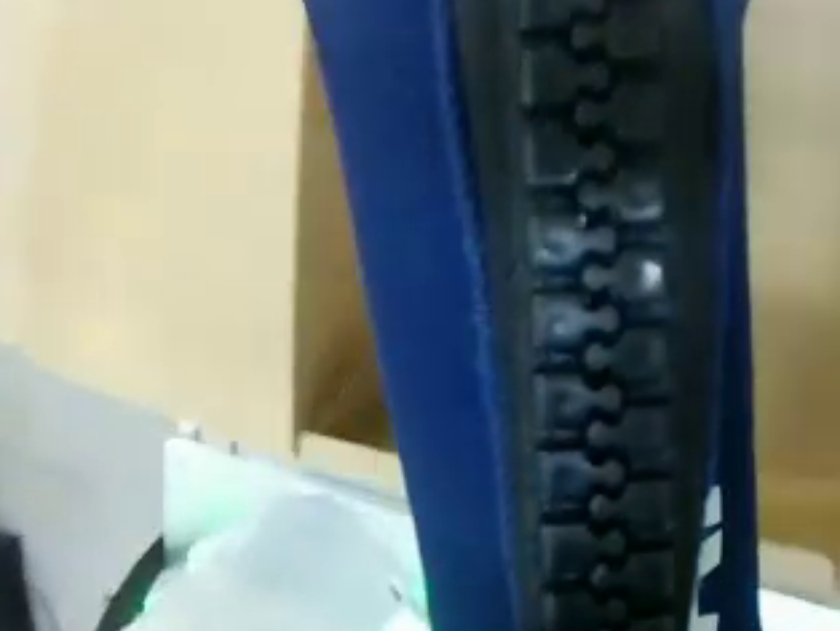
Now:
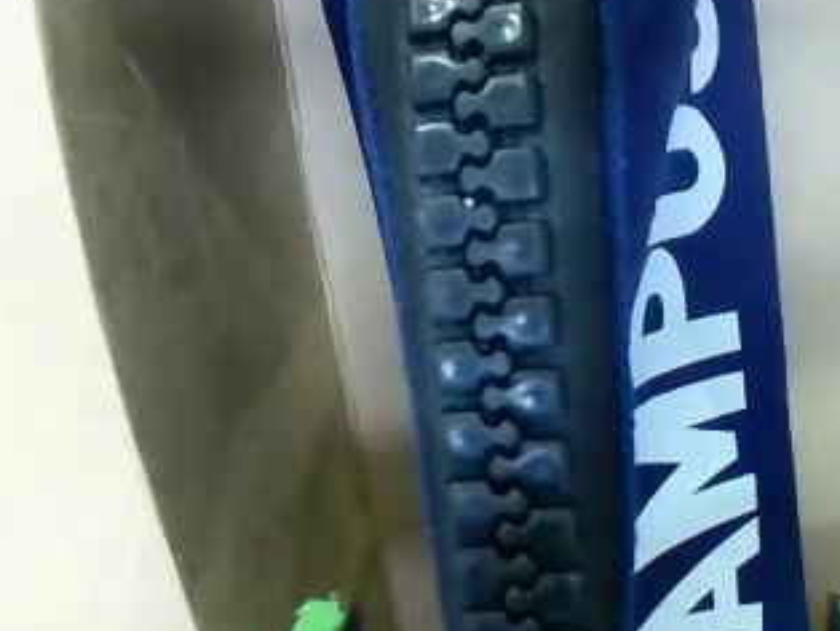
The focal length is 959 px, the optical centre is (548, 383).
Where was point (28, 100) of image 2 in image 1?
out of view
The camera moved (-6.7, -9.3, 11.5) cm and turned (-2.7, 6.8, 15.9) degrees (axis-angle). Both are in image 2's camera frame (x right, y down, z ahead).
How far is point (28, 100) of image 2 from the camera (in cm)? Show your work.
In image 1: out of view, so can't triangulate
Depth by eye ≈ 11.9 cm
